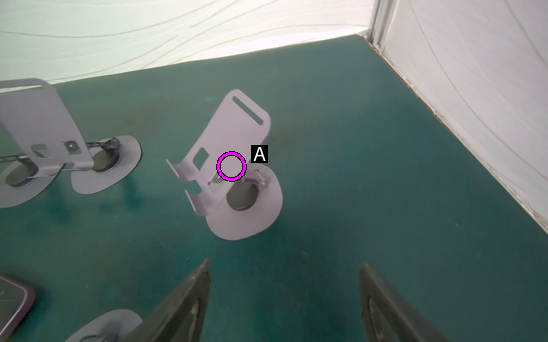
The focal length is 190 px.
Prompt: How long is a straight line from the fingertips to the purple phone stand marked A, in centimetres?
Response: 7.8 centimetres.

